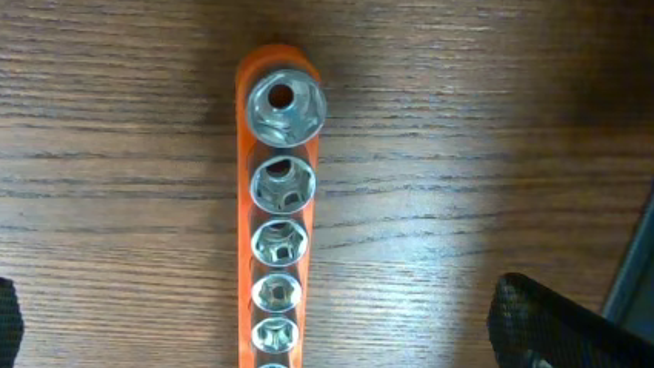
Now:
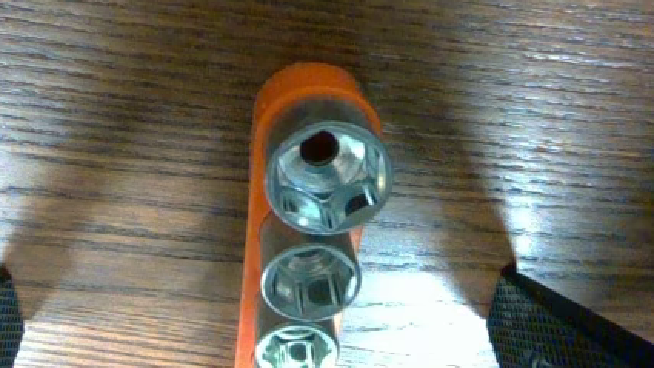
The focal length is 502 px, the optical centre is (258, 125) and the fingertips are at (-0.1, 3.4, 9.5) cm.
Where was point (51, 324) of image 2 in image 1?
[96, 263]
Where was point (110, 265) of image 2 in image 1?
[140, 209]
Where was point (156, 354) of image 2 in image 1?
[178, 282]
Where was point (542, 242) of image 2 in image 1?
[453, 163]
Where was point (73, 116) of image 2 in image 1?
[108, 95]
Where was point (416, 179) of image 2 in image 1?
[355, 122]
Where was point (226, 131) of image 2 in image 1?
[219, 98]
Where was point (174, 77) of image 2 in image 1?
[179, 62]
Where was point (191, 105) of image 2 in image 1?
[192, 80]
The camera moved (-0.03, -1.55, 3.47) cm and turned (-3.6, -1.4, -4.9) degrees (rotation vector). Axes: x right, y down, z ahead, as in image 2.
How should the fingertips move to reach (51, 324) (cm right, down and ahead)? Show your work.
Same point in image 1: (96, 263)
Lens distortion: small
With the camera's turn undone = (96, 263) rotated by (3.6, 1.4, 4.9) degrees = (102, 215)
Shift in y = 215 − 324 = -109 px
Pixels from centre = 215 − 125 = 90 px
Depth = (focal length × move down − pixels from centre × move ahead) ÷ shift = (502 × (-1.55) − 90 × 3.47) ÷ (-109) = (-778.1 − 312.3) ÷ (-109) = -1090.4 ÷ (-109) = 10.0 cm
Right of the camera = (x − centre x) × depth ÷ focal length = (51 − 258) × 10.0 ÷ 502 = -4.1 cm
Down from the camera = (y − centre y) × depth ÷ focal length = (324 − 125) × 10.0 ÷ 502 = 4.0 cm
Offset = (right, down, depth) − fingertips = (-4.1, 4.0, 10.0) − (-0.1, 3.4, 9.5) = (-4.0, 0.6, 0.5) cm
Between the fingers? maybe
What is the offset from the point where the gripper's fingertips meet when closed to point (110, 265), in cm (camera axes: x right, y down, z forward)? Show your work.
Same point in image 1: (140, 209)
Lens distortion: small
With the camera's turn undone = (140, 209) rotated by (3.6, 1.4, 4.9) degrees = (148, 167)
Shift in y = 167 − 265 = -98 px
Pixels from centre = 167 − 125 = 42 px
Depth = (focal length × move down − pixels from centre × move ahead) ÷ shift = (502 × (-1.55) − 42 × 3.47) ÷ (-98) = (-778.1 − 145.74) ÷ (-98) = -923.84 ÷ (-98) = 9.4 cm
Right of the camera = (x − centre x) × depth ÷ focal length = (110 − 258) × 9.4 ÷ 502 = -2.8 cm
Down from the camera = (y − centre y) × depth ÷ focal length = (265 − 125) × 9.4 ÷ 502 = 2.6 cm
Offset = (right, down, depth) − fingertips = (-2.8, 2.6, 9.4) − (-0.1, 3.4, 9.5) = (-2.7, -0.8, -0.1) cm
Between the fingers? maybe
